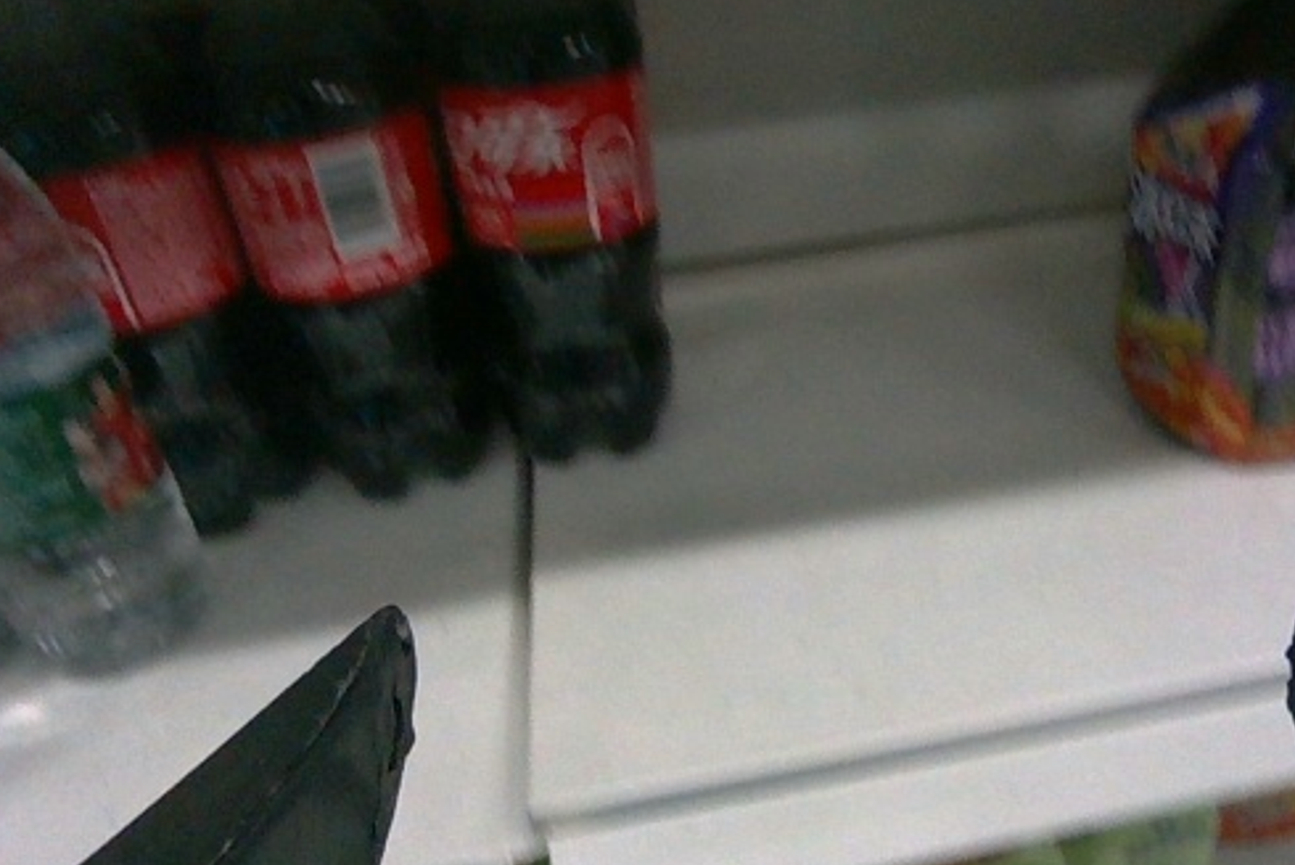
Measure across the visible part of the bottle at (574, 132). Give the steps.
Physical span ≈ 7.0 cm
Edges: (451, 145), (646, 126)
Span in the image = √((646 − 451)² + (145 − 126)²) = 196 px
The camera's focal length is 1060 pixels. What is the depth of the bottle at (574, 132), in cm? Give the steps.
Distance = focal length × physical span ÷ span in the image = 1060 × 7.0 ÷ 196 = 37.9 cm
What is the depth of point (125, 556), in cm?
35.3
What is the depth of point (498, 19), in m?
0.360
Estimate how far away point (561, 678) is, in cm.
34.1
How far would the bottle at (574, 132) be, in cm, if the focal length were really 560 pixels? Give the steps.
Distance = focal length × physical span ÷ span in the image = 560 × 7.0 ÷ 196 = 20.0 cm
